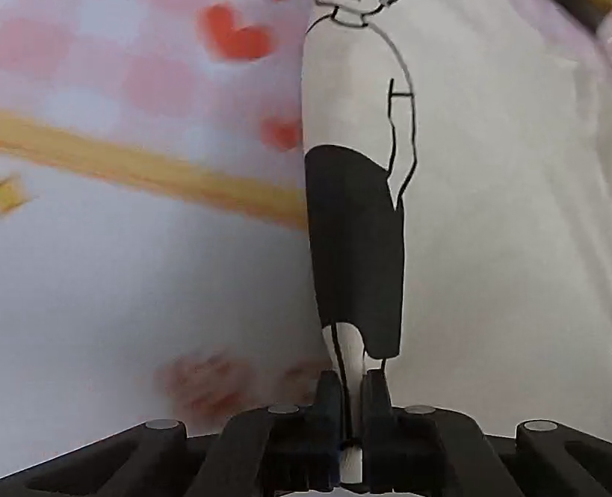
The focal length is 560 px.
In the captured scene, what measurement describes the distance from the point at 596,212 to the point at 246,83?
22.5cm

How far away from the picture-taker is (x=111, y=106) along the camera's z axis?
0.18 meters

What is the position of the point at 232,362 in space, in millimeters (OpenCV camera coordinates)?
(-24, 36, 175)

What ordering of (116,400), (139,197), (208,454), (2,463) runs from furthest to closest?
1. (139,197)
2. (116,400)
3. (2,463)
4. (208,454)

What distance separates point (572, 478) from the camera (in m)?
0.07

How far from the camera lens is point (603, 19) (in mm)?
499

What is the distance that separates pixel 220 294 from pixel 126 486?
0.364ft

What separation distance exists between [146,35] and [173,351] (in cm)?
12.2

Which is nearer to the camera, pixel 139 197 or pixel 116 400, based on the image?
pixel 116 400

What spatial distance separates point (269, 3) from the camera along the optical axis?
24.7 centimetres

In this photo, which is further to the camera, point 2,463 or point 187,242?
point 187,242

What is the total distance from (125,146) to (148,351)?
0.07 metres

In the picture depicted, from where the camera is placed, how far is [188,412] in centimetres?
16.1

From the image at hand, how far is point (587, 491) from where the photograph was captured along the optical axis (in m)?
0.07

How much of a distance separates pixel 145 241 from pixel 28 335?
49 mm

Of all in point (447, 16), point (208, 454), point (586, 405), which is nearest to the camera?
point (208, 454)

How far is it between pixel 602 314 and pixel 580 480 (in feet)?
0.80

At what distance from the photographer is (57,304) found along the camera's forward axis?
152 millimetres

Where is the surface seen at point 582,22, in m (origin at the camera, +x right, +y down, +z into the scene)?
(0.286, -0.240, 0.503)

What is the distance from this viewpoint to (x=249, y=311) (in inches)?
7.29

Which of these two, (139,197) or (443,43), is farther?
(443,43)

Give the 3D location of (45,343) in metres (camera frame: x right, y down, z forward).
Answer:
(-0.075, 0.027, 0.146)

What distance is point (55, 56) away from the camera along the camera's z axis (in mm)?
178
